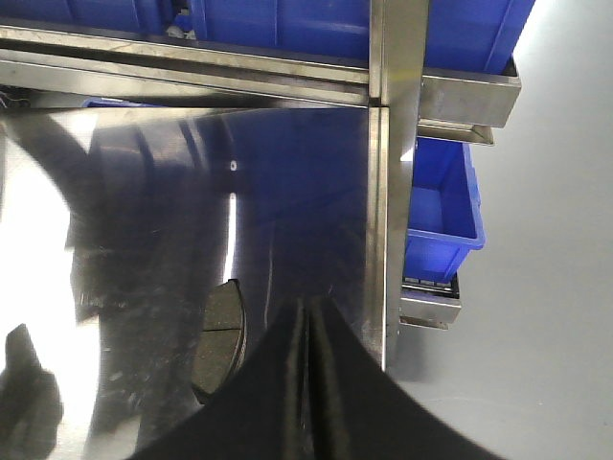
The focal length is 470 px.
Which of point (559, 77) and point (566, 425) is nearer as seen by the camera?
point (566, 425)

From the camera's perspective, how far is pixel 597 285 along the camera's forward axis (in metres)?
1.34

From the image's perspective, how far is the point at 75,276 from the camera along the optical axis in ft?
1.51

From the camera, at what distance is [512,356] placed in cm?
121.6

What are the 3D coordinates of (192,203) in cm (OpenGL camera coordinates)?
(-12.5, 1.1, -51.9)

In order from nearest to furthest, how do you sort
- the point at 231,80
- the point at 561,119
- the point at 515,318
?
the point at 231,80, the point at 515,318, the point at 561,119

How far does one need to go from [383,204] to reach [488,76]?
0.28 m

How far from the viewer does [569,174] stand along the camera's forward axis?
163.6 cm

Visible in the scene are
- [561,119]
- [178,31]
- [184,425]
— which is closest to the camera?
[184,425]

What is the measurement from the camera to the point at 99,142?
23.94 inches

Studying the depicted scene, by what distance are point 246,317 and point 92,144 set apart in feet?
1.13

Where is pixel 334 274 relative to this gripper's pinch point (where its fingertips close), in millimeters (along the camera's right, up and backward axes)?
(26, -26, -317)

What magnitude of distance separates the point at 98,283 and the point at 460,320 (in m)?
1.07

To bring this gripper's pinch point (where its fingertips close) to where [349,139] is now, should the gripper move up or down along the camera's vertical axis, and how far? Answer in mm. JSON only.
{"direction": "up", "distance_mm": 120}

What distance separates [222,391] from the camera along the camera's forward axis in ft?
0.25

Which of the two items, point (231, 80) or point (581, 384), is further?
point (581, 384)

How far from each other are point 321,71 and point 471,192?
616mm

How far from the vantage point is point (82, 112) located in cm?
65.5

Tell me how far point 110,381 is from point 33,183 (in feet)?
0.98

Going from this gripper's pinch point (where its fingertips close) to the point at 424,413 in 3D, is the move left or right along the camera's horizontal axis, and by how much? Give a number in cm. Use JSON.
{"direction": "right", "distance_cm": 1.7}

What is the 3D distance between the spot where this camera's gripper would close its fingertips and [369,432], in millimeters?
57

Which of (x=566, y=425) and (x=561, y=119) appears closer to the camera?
(x=566, y=425)

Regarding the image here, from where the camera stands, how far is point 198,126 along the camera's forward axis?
618mm

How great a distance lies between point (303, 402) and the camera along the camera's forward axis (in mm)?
107

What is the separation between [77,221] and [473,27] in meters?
0.54

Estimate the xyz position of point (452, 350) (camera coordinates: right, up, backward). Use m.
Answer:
(0.378, -0.355, -1.239)

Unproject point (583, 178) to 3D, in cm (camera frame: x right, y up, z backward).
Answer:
(93.8, 12.0, -162.1)
